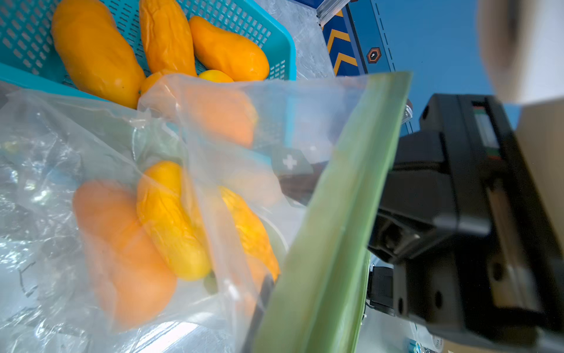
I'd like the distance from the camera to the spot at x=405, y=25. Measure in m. 0.568 metres or so.
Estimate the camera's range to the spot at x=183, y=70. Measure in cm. It's 30.2 centimetres away.
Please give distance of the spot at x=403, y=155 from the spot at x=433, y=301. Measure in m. Roughly 0.062 metres.
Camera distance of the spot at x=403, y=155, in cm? Looks like 9.0 centimetres.
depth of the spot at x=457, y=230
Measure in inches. The depth is 2.7 inches.
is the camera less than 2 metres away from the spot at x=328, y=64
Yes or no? yes
